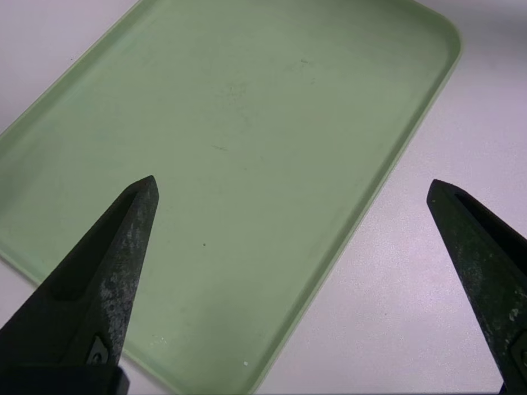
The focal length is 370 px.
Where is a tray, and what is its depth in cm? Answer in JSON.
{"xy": [242, 110], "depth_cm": 30.6}
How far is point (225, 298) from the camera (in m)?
0.260
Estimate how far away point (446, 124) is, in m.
0.308
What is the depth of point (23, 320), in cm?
6.9
